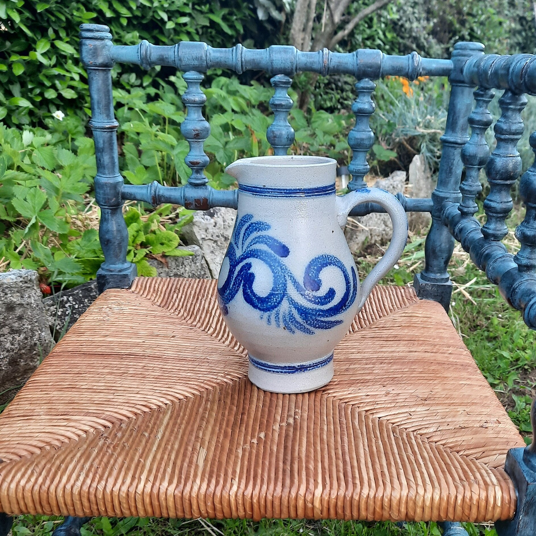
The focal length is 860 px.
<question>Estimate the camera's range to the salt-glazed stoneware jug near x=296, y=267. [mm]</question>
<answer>772 mm from the camera.</answer>
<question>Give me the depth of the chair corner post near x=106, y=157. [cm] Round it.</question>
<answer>It's about 107 cm away.</answer>
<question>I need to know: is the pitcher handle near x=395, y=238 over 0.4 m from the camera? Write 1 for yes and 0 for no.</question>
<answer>1</answer>
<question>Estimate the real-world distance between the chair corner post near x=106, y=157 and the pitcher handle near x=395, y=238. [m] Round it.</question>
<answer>About 0.43 m, straight-line.</answer>
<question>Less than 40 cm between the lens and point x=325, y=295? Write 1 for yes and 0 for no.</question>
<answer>0</answer>
